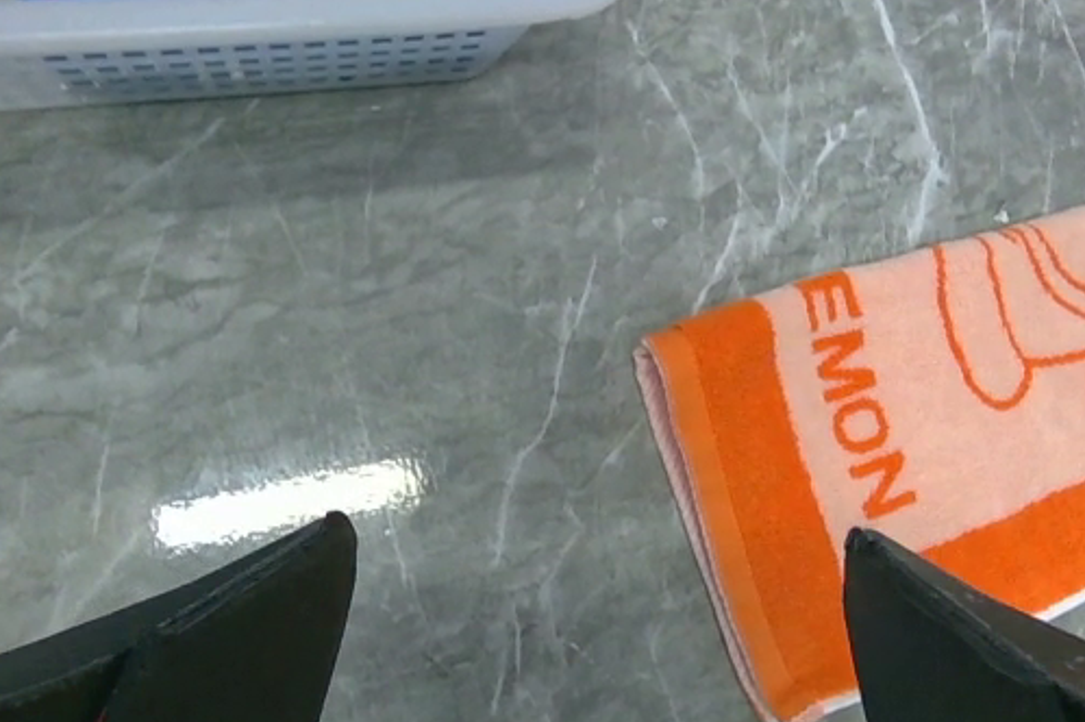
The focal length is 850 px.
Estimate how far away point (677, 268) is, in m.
0.364
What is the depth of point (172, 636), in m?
0.092
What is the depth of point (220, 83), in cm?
30.0
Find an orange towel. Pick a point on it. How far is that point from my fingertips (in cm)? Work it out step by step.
Where the fingertips would meet: pixel (595, 544), depth ≈ 14.9 cm
Orange towel: pixel (1059, 399), depth ≈ 39.8 cm
Ahead = object depth − fingertip depth = 39.8 − 14.9 = 24.9 cm
Right of the fingertips ≈ 20.8 cm
Down from the fingertips ≈ -3.8 cm
Straight-line distance = √(ahead² + right² + down²) = √(24.9² + 20.8² + (-3.8)²) = 32.7 cm
